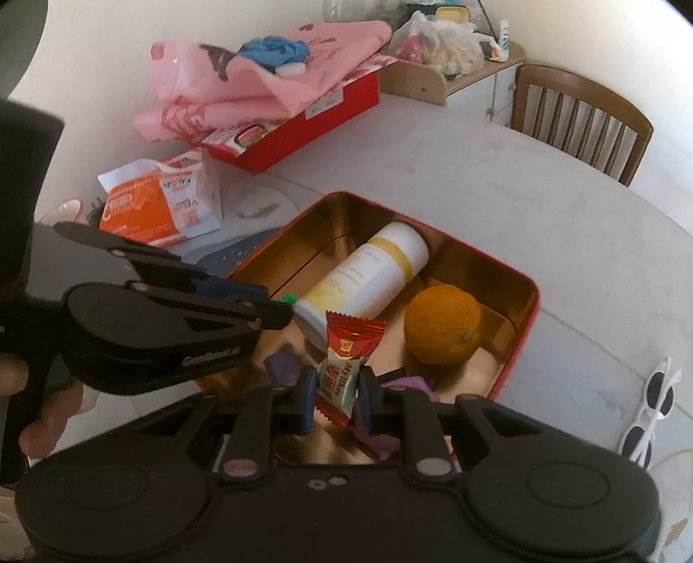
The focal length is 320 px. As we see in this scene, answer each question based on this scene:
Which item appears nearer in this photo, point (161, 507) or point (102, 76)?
point (161, 507)

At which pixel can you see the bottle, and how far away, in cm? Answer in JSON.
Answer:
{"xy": [368, 274], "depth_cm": 22.3}

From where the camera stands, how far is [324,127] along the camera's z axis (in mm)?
461

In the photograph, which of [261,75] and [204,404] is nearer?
[204,404]

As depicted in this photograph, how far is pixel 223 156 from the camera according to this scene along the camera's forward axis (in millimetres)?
428

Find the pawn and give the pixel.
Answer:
[287,299]

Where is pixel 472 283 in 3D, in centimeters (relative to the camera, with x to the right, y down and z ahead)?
(9.6, 0.1, 23.6)

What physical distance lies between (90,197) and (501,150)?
0.673 meters

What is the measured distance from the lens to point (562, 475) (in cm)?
4.5

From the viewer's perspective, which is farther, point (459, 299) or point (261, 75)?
point (261, 75)

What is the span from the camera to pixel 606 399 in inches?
7.41

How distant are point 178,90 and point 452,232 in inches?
14.78

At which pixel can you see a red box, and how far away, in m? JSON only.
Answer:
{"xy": [302, 128], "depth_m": 0.429}

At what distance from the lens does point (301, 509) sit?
44 millimetres

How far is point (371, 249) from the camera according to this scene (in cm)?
23.4

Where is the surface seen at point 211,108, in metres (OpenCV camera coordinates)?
(-0.143, -0.188, 0.296)

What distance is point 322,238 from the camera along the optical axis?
0.288 m

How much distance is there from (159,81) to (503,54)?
812 millimetres

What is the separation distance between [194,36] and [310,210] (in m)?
0.481

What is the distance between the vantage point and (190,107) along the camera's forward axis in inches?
11.95
